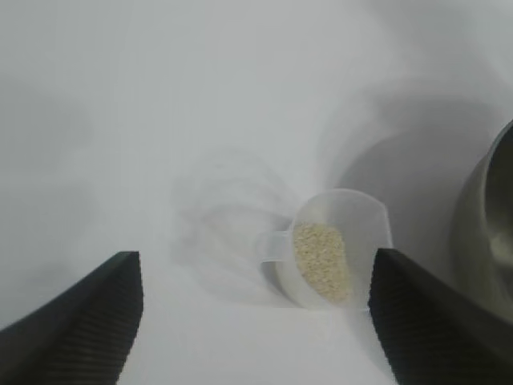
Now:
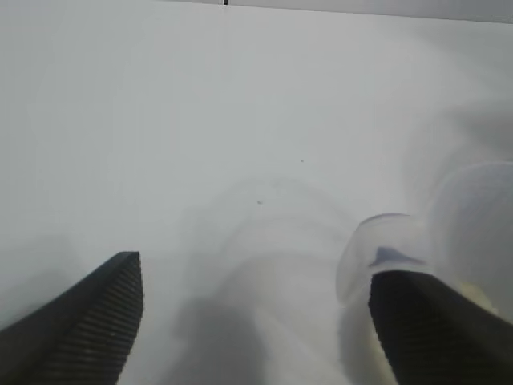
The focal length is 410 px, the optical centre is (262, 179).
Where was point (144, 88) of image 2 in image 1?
[125, 54]
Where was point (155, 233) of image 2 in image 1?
[141, 184]
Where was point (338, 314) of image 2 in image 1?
[255, 238]
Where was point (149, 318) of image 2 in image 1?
[140, 239]
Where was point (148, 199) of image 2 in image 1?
[135, 157]
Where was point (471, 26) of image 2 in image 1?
out of view
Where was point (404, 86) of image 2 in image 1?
[336, 54]
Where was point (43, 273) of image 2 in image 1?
[71, 210]
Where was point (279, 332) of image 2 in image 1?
[218, 249]
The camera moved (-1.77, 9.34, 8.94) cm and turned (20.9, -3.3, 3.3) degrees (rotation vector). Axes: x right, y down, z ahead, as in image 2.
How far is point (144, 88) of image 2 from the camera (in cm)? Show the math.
Match in image 1: (125, 54)
Lens distortion: small
With the camera's turn undone = (125, 54) rotated by (-20.9, 3.3, -3.3) degrees = (153, 215)
Shift in y = 215 - 88 = 127 px
Pixels from centre = 215 - 179 = 36 px
Depth = (focal length · move down - pixels from centre · move ahead) / shift = (410 · 9.34 - 36 · 8.94) / 127 = (3829.4 - 321.84) / 127 = 3507.56 / 127 = 27.6 cm
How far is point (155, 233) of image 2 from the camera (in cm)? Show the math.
Match in image 1: (141, 184)
Lens distortion: small
With the camera's turn undone = (141, 184) rotated by (-20.9, 3.3, -3.3) degrees = (163, 347)
Shift in y = 347 - 233 = 114 px
Pixels from centre = 347 - 179 = 168 px
Depth = (focal length · move down - pixels from centre · move ahead) / shift = (410 · 9.34 - 168 · 8.94) / 114 = (3829.4 - 1501.92) / 114 = 2327.48 / 114 = 20.4 cm
